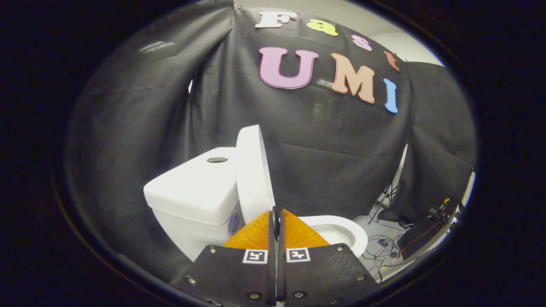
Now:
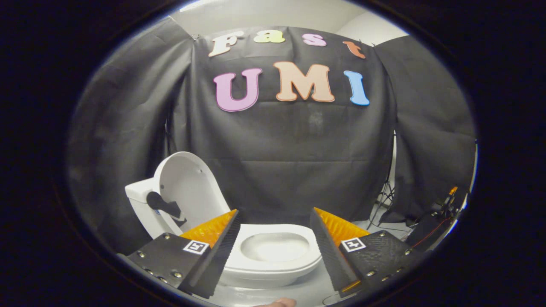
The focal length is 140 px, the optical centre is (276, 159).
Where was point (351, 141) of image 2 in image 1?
[379, 142]
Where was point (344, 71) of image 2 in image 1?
[384, 79]
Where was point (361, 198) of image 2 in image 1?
[372, 194]
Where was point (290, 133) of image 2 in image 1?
[334, 124]
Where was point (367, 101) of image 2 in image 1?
[396, 110]
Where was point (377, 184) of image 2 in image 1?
[385, 184]
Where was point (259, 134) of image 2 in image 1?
[305, 118]
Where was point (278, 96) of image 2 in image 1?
[332, 85]
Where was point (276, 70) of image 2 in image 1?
[332, 60]
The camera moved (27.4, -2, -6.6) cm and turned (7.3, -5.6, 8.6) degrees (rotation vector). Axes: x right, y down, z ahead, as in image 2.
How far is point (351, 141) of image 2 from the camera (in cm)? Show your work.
Same point in image 1: (379, 142)
Lens distortion: too large to triangulate
Estimated depth ≈ 74.0 cm
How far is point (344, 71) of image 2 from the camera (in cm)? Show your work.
Same point in image 1: (384, 79)
Lens distortion: too large to triangulate
Estimated depth ≈ 67.5 cm
